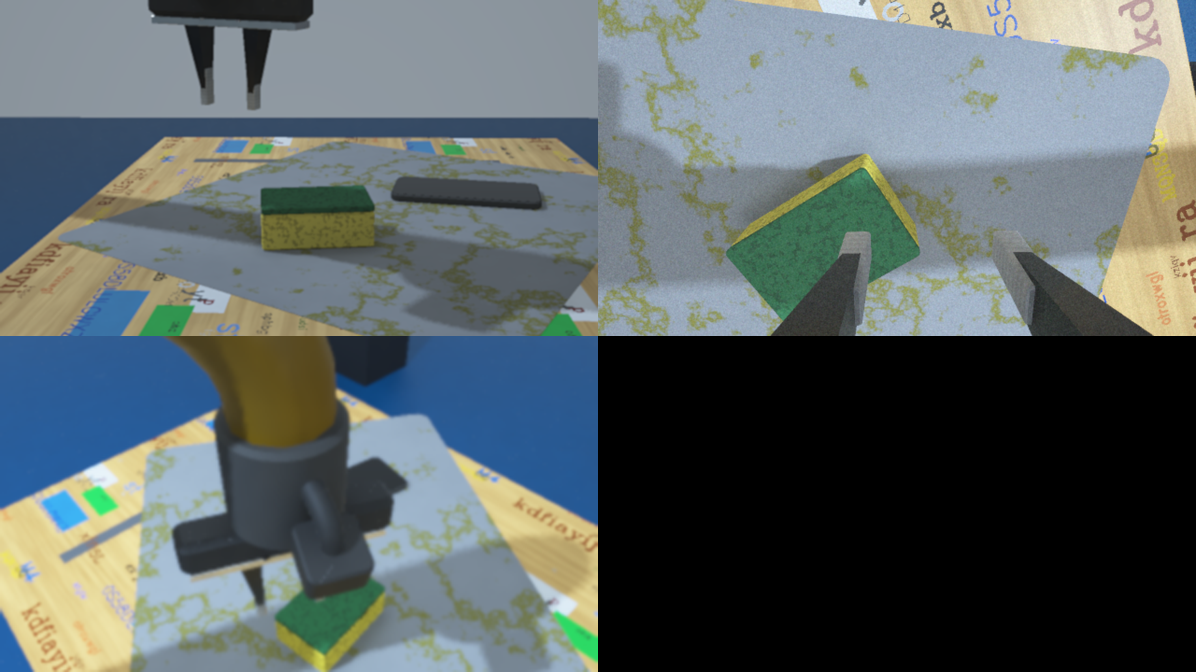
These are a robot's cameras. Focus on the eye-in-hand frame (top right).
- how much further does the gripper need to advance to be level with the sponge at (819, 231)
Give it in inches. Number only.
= 3.3
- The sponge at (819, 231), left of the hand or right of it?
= left
